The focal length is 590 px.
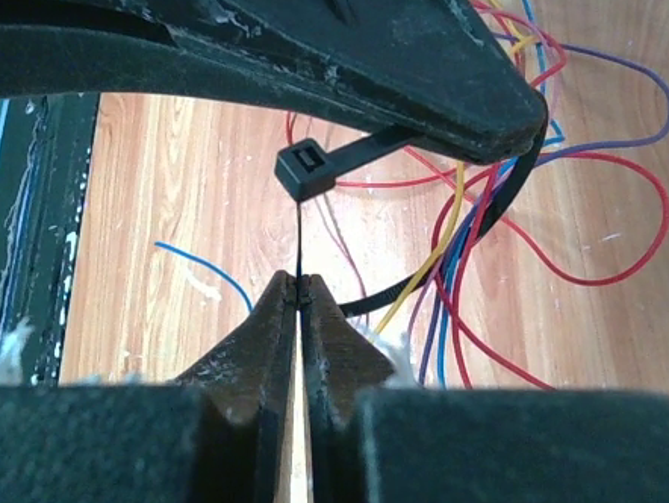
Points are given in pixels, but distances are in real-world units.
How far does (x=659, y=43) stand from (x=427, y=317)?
0.459ft

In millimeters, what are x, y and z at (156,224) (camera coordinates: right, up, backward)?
(-106, 16, -344)

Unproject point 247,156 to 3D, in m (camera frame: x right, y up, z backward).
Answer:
(-0.048, 0.052, -0.321)

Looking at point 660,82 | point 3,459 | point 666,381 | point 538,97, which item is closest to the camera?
point 3,459

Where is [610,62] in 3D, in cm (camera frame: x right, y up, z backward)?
(11.0, 7.6, -23.5)

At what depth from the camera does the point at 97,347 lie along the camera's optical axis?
34.3cm

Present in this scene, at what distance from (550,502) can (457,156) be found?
81 millimetres

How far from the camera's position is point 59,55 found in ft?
0.37

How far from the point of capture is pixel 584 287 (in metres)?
0.22

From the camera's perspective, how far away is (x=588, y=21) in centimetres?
24.4

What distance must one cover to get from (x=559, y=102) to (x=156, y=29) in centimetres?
18.4

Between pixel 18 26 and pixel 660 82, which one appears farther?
pixel 660 82

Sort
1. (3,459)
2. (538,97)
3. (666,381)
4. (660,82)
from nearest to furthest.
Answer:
(3,459) < (538,97) < (666,381) < (660,82)

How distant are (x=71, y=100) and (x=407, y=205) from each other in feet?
0.99

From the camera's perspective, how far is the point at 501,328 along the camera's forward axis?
232 millimetres

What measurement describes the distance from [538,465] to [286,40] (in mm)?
83

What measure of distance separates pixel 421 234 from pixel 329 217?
1.92 inches

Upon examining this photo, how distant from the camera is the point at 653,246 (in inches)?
8.36

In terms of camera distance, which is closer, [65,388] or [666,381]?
[65,388]

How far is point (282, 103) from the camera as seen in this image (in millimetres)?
112

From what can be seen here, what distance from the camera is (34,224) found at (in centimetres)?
41.3

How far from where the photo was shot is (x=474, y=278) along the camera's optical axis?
0.24m

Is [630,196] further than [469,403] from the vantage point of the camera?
Yes
